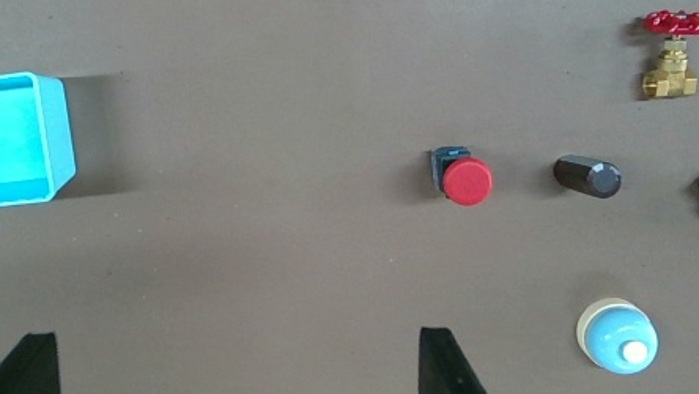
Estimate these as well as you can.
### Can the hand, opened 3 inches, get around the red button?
Yes

